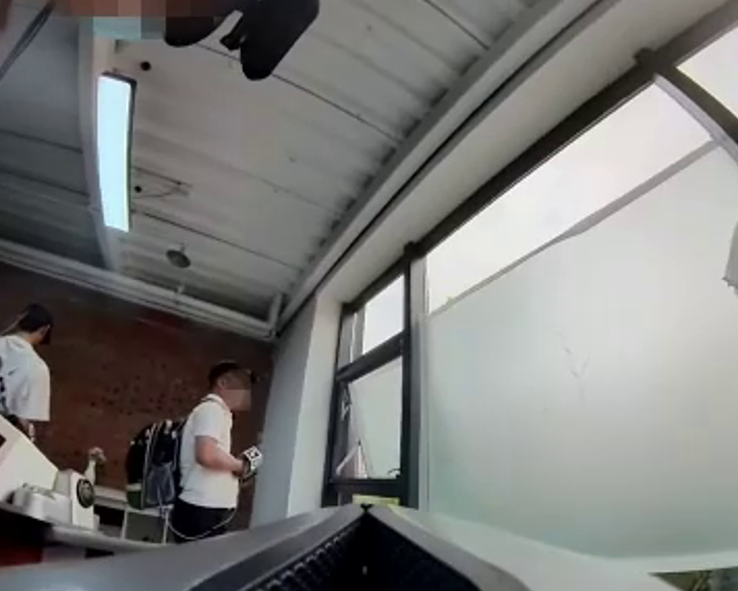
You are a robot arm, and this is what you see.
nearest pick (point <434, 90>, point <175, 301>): point <434, 90>
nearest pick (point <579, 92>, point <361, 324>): point <579, 92>
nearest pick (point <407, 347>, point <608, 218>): point <608, 218>
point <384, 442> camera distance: 5.9 feet
